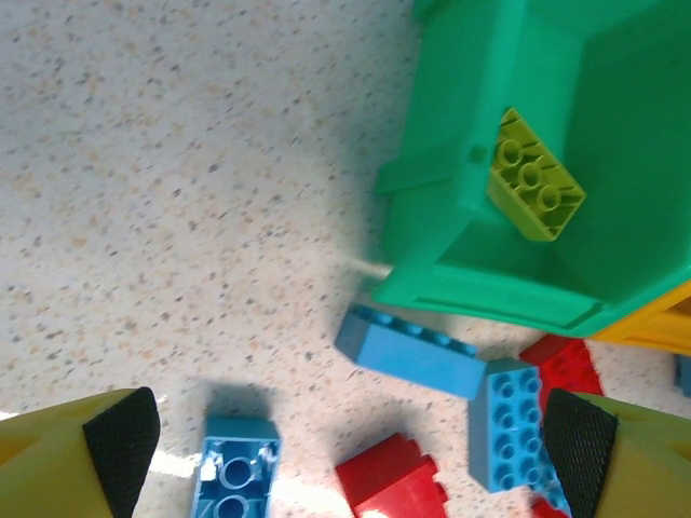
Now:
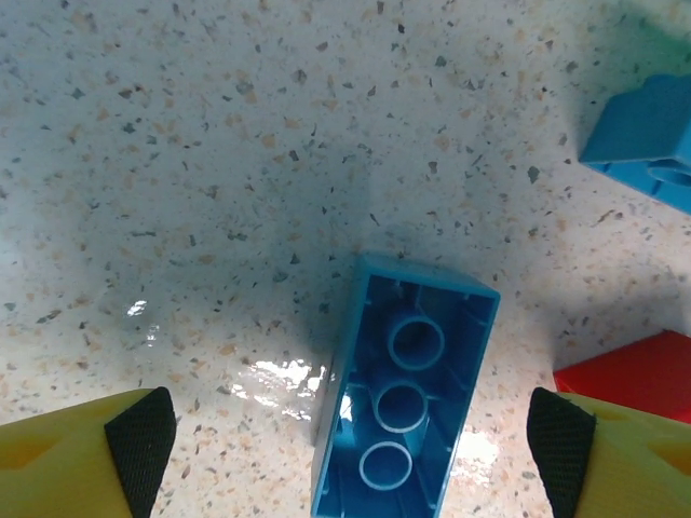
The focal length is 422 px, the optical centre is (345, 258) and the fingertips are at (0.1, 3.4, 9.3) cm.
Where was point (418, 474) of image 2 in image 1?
out of view
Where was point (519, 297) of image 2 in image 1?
[308, 426]
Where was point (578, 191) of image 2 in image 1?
[335, 362]
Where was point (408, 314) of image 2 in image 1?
[232, 456]
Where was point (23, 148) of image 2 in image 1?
out of view
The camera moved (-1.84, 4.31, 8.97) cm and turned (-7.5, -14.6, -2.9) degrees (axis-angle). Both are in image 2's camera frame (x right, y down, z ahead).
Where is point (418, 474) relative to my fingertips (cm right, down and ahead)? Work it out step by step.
Same point in image 1: out of view, so can't triangulate
Depth ≈ 11.3 cm
Right of the camera = (x - centre x) · depth / focal length = (418 - 345) · 11.3 / 422 = 2.0 cm
Down from the camera = (y - centre y) · depth / focal length = (474 - 258) · 11.3 / 422 = 5.8 cm
From the fingertips = (right, down, depth) - fingertips = (2.0, 5.8, 11.3) - (0.1, 3.4, 9.3) = (1.9, 2.4, 2.0) cm
If I closed now, would that point be between the fingertips? no
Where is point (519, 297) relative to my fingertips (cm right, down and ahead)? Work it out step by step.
Same point in image 1: (308, 426)
Lens distortion: small
Without the rotation = (308, 426) rotated by (7.5, 14.6, 2.9) degrees = (409, 366)
Shift in x = 409 - 519 = -110 px
Pixels from centre = 409 - 345 = 64 px
Depth = (focal length · move right - pixels from centre · move ahead) / shift = (422 · (-1.84) - 64 · 8.97) / (-110) = (-776.48 - 574.08) / (-110) = -1350.56 / (-110) = 12.3 cm
Right of the camera = (x - centre x) · depth / focal length = (519 - 345) · 12.3 / 422 = 5.1 cm
Down from the camera = (y - centre y) · depth / focal length = (297 - 258) · 12.3 / 422 = 1.1 cm
From the fingertips = (right, down, depth) - fingertips = (5.1, 1.1, 12.3) - (0.1, 3.4, 9.3) = (5.0, -2.3, 3.0) cm
If I closed now, would that point be between the fingertips? no
